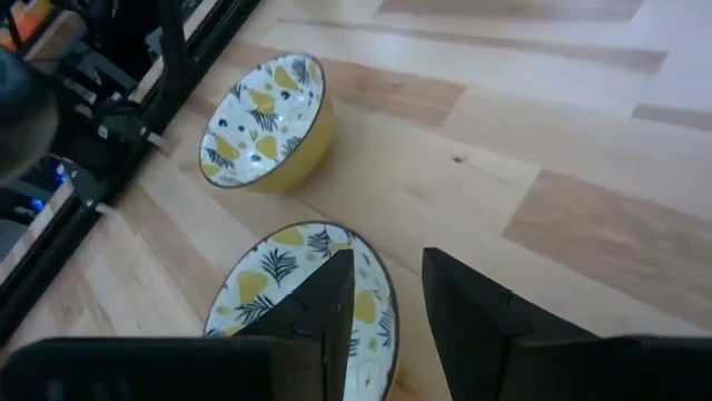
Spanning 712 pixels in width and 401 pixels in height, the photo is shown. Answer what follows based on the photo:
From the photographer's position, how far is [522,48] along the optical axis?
0.247 meters

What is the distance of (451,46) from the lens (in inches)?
11.11

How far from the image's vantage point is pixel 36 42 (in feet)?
4.528

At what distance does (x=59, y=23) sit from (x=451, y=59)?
1736 mm

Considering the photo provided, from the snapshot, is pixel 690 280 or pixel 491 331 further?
pixel 690 280

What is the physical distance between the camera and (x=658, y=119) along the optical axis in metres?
0.184

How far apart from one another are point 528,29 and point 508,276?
0.177 metres

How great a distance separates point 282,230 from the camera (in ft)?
0.676

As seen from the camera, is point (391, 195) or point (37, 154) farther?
point (37, 154)

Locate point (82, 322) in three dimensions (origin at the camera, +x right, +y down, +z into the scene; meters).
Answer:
(-0.292, 0.126, 0.377)

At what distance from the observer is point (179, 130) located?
45.8 cm

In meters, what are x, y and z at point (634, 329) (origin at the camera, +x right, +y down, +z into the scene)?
(0.119, 0.054, 0.153)

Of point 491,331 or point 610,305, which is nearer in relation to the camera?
point 491,331

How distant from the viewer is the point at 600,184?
18.5 cm

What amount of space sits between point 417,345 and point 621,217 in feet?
0.397

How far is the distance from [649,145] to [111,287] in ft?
1.539

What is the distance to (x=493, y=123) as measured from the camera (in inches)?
9.18

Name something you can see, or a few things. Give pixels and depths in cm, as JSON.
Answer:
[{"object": "mid-table bowl", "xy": [267, 120], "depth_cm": 32.3}]
